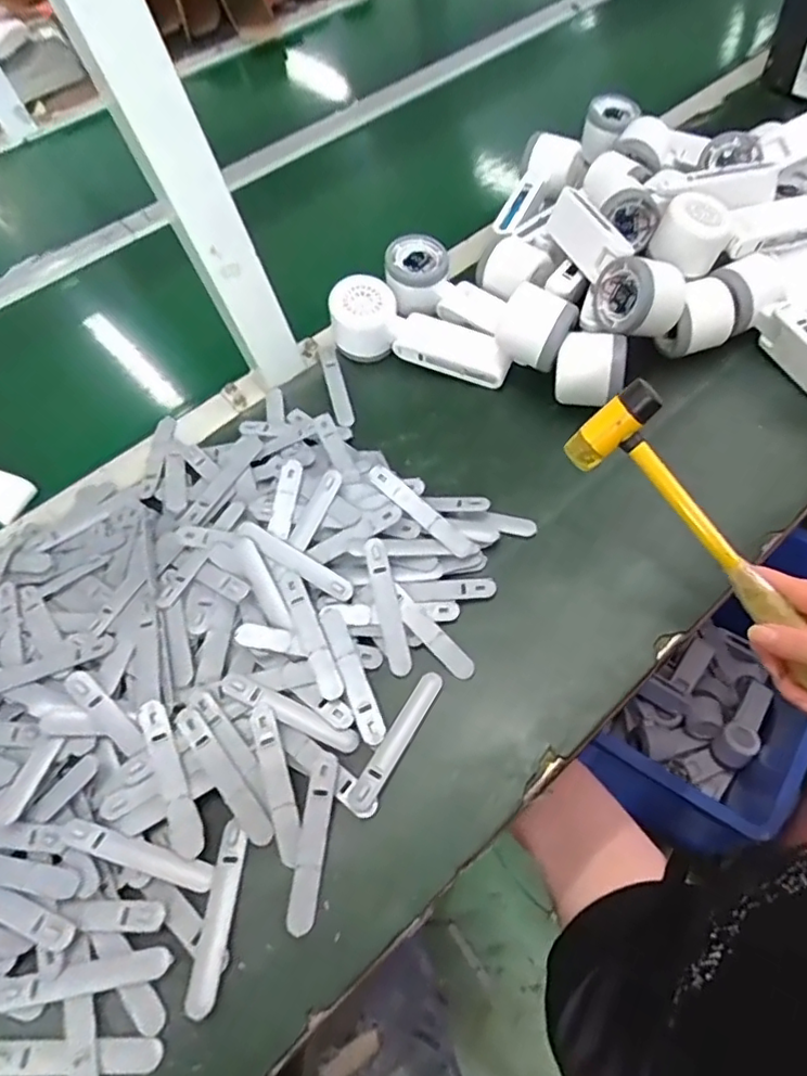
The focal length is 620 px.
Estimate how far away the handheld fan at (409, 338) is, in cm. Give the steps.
Edge pixels: (328, 296), (501, 386)
Physical span ≈ 17.2 cm
Span in the image = √((501 - 328)² + (386 - 296)²) = 195 px
Distance from the camera = focal length · physical span / span in the image = 620 · 17.2 / 195 = 54.7 cm
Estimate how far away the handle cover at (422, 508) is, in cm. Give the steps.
Edge pixels: (371, 468), (471, 555)
Physical span ≈ 9.6 cm
Span in the image = √((471 - 371)² + (555 - 468)²) = 133 px
Distance from the camera = focal length · physical span / span in the image = 620 · 9.6 / 133 = 44.8 cm
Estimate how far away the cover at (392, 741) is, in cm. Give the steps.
Edge pixels: (431, 672), (354, 815)
Physical span ≈ 10.2 cm
Span in the image = √((431 - 354)² + (815 - 672)²) = 162 px
Distance from the camera = focal length · physical span / span in the image = 620 · 10.2 / 162 = 39.0 cm
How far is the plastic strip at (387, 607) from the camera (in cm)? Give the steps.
Edge pixels: (373, 538), (401, 677)
Physical span ≈ 9.5 cm
Span in the image = √((401 - 373)² + (677 - 538)²) = 142 px
Distance from the camera = focal length · physical span / span in the image = 620 · 9.5 / 142 = 41.5 cm
